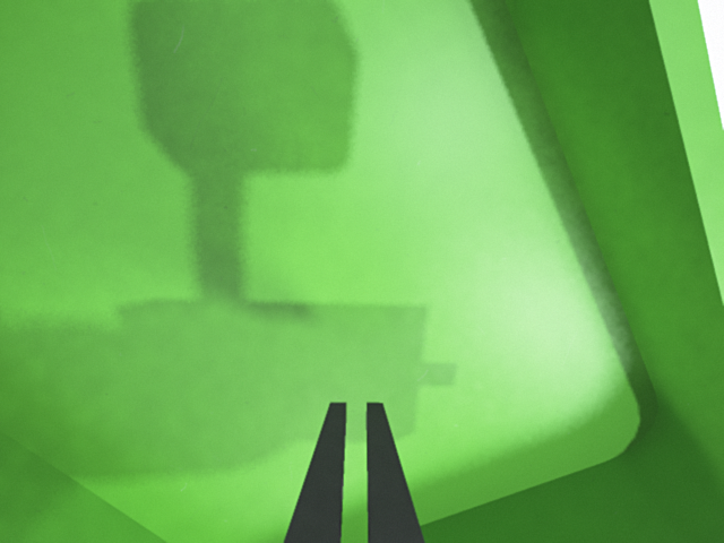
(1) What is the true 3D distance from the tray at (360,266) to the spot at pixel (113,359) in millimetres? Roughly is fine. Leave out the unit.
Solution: 108
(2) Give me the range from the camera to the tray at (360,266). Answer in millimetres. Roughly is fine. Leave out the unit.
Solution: 118
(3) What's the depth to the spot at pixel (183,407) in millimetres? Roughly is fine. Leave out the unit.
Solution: 148
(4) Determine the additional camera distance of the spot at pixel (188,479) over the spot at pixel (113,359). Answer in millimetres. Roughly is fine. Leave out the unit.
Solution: 31
